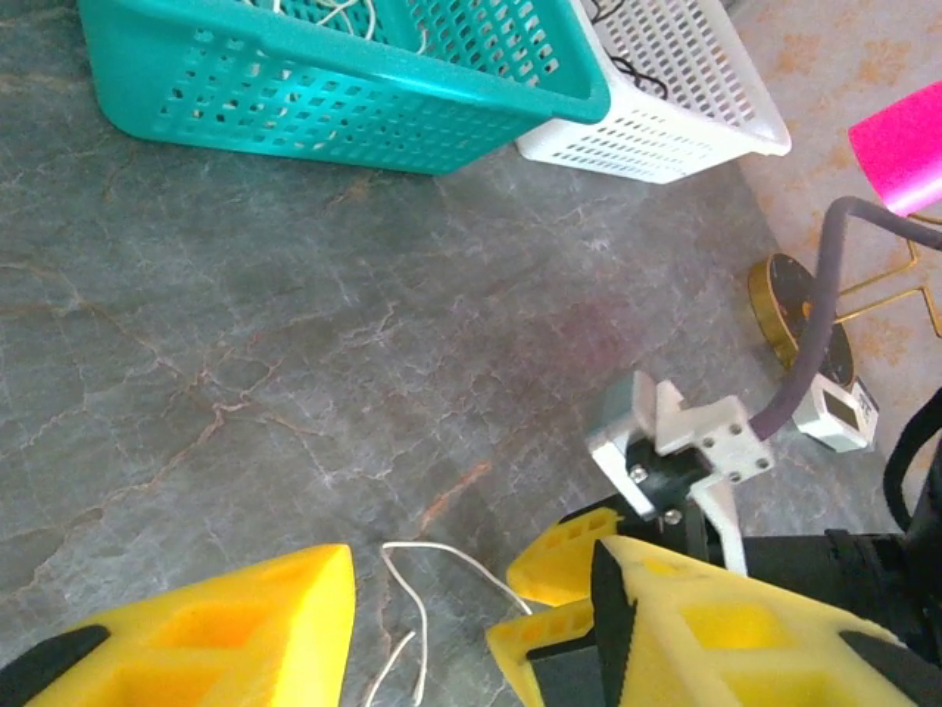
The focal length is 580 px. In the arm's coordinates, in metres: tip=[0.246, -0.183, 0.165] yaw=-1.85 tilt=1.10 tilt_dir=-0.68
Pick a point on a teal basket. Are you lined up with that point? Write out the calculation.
Teal basket: at (227, 74)
Going straight down, the gripper lands at: (213, 626)
Offset right in the picture: about -0.049 m (as if seen from straight overhead; perspective puts the point's pixel right of the landing spot)
Offset up in the picture: about 0.183 m
Picture right, in the arm's axes = (cos(yaw), sin(yaw)) = (cos(-1.85), sin(-1.85)) = (-0.276, -0.961)
Picture up, in the arm's axes = (-sin(yaw), cos(yaw)) = (0.961, -0.276)
Move = offset right * picture right + offset up * picture up = -0.049 * (-0.276, -0.961) + 0.183 * (0.961, -0.276) = (0.189, -0.003) m
Goal = tip + move = (0.246, -0.183) + (0.189, -0.003) = (0.435, -0.186) m
Length of the move = sqrt(0.189^2 + (-0.003)^2) = 0.189 m
Lined up (within 0.02 m)? 0.189 >= 0.02, so no
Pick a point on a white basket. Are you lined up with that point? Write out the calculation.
White basket: at (695, 114)
Going straight down, the gripper lands at: (213, 626)
Offset right in the picture: about 0.213 m
Offset up in the picture: about 0.303 m
Picture right, in the arm's axes = (cos(yaw), sin(yaw)) = (cos(-1.85), sin(-1.85)) = (-0.276, -0.961)
Picture up, in the arm's axes = (-sin(yaw), cos(yaw)) = (0.961, -0.276)
Move = offset right * picture right + offset up * picture up = 0.213 * (-0.276, -0.961) + 0.303 * (0.961, -0.276) = (0.232, -0.288) m
Goal = tip + move = (0.246, -0.183) + (0.232, -0.288) = (0.478, -0.471) m
Length of the move = sqrt(0.232^2 + (-0.288)^2) = 0.370 m
Lined up (within 0.02 m)? 0.370 >= 0.02, so no
